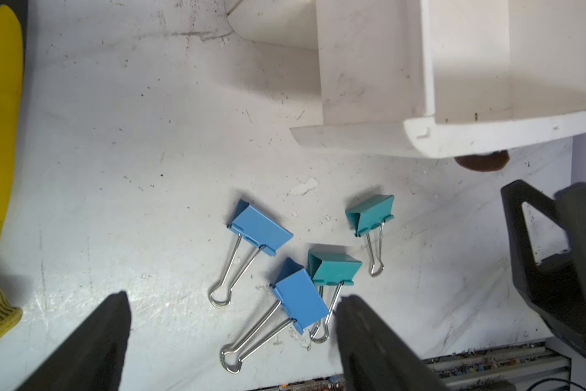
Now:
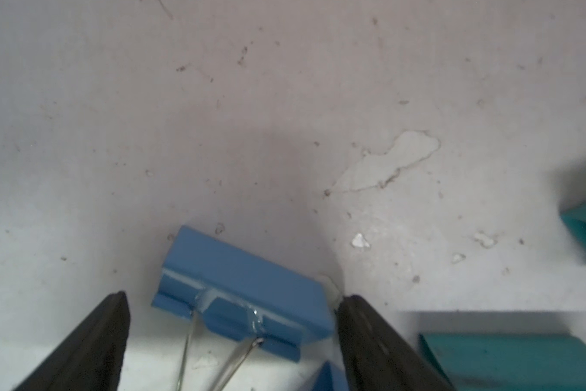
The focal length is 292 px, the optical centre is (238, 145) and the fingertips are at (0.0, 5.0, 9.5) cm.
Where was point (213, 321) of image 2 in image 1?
[251, 234]
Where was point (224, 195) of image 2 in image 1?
[256, 189]
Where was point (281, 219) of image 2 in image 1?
[272, 201]
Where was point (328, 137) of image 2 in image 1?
[290, 174]
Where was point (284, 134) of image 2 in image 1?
[278, 171]
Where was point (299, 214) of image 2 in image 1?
[278, 201]
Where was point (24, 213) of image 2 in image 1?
[176, 184]
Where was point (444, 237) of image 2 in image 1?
[317, 215]
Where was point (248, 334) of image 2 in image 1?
[262, 240]
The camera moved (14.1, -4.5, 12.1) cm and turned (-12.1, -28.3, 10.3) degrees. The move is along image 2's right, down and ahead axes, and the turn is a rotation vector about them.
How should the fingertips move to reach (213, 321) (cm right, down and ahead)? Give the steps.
Same point in image 1: (251, 234)
Lens distortion: small
Without the rotation = (251, 234) rotated by (12.1, 28.3, -10.3) degrees = (421, 160)
Parallax in x = 421 - 213 = 208 px
Pixels from centre = 421 - 238 = 183 px
Depth = (focal length * move right - pixels from centre * move ahead) / parallax = (292 * 14.1 - 183 * 12.1) / 208 = (4117.2 - 2214.3) / 208 = 1902.9 / 208 = 9.1 cm
Right of the camera ≈ -0.8 cm
Down from the camera ≈ 5.2 cm
Offset = (right, down, depth) - fingertips = (-0.8, 5.2, 9.1) - (0.0, 5.0, 9.5) = (-0.8, 0.2, -0.4) cm
Between the fingers? yes
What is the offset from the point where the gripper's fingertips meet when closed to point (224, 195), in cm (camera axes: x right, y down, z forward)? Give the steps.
Same point in image 1: (256, 189)
Lens distortion: small
Without the rotation = (256, 189) rotated by (12.1, 28.3, -10.3) degrees = (421, 109)
Parallax in x = 421 - 224 = 197 px
Pixels from centre = 421 - 238 = 183 px
Depth = (focal length * move right - pixels from centre * move ahead) / parallax = (292 * 14.1 - 183 * 12.1) / 197 = (4117.2 - 2214.3) / 197 = 1902.9 / 197 = 9.7 cm
Right of the camera ≈ -0.5 cm
Down from the camera ≈ 1.5 cm
Offset = (right, down, depth) - fingertips = (-0.5, 1.5, 9.7) - (0.0, 5.0, 9.5) = (-0.5, -3.5, 0.2) cm
Between the fingers? no
